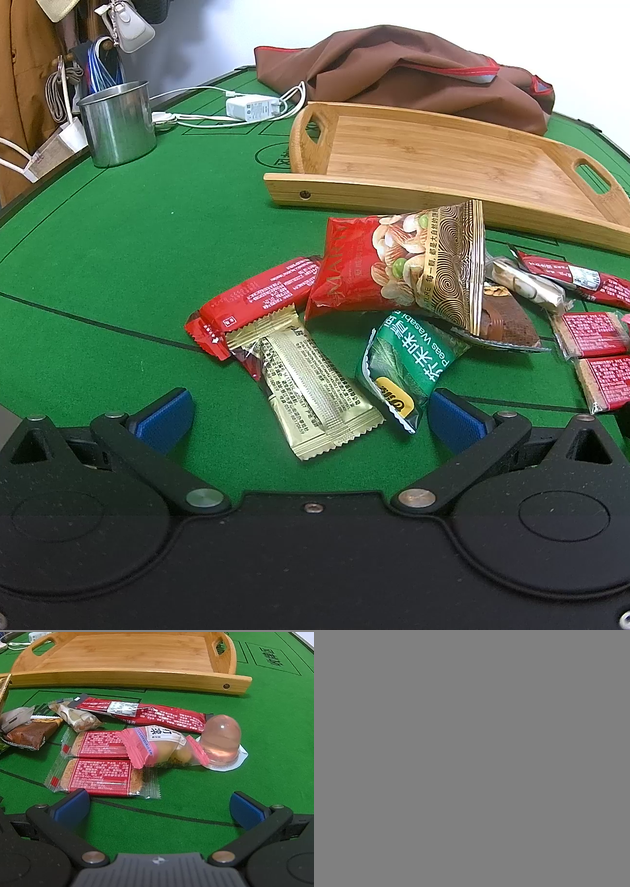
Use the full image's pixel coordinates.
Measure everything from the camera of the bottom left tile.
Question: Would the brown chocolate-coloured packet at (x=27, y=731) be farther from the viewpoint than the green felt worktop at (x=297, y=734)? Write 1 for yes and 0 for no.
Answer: 0

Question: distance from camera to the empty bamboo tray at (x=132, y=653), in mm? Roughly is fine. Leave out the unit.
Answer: 343

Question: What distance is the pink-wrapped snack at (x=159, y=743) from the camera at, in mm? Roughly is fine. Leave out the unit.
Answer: 164

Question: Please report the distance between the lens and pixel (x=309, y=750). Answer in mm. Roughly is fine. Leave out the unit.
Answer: 202

